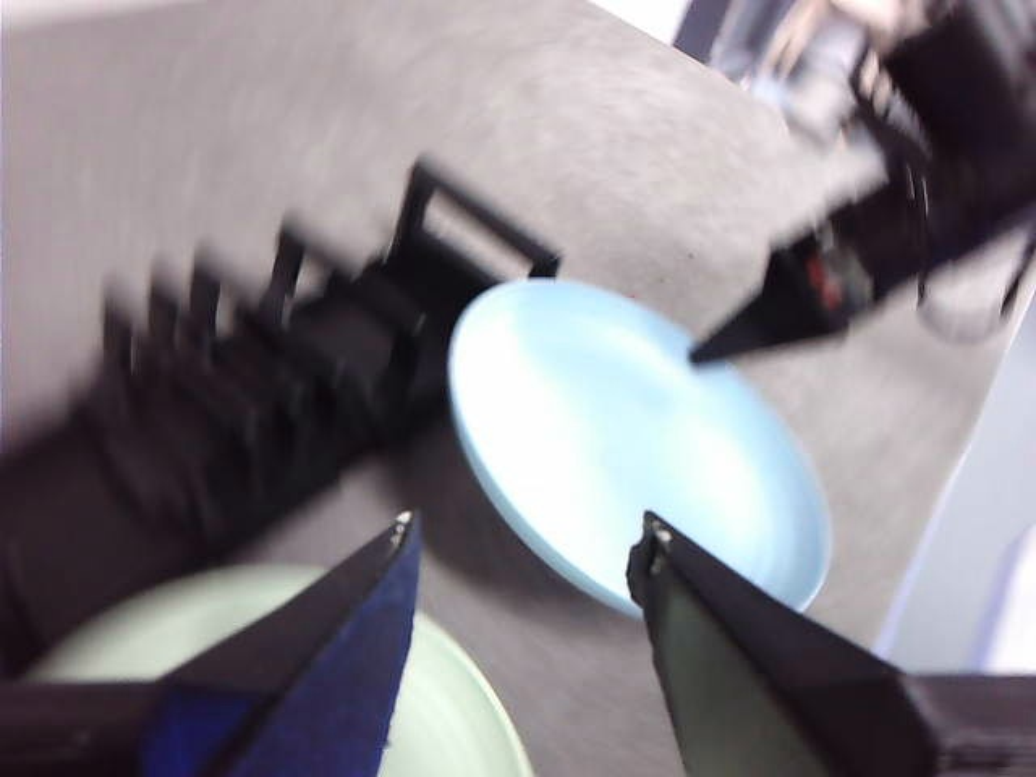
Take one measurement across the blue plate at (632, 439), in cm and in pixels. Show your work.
True size: about 21.3 cm
Opposite edges: (457, 322), (809, 602)
Size in the image = sqrt((809 - 457)^2 + (602 - 322)^2) = 450 px
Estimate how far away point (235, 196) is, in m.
0.53
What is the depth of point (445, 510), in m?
0.39
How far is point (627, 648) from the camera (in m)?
0.36
